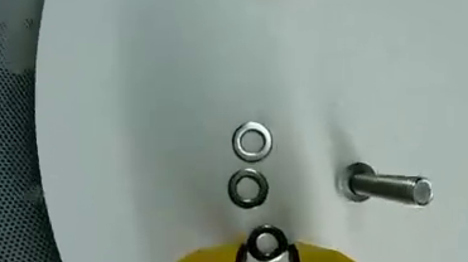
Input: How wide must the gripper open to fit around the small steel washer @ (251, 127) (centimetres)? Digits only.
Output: 1.9
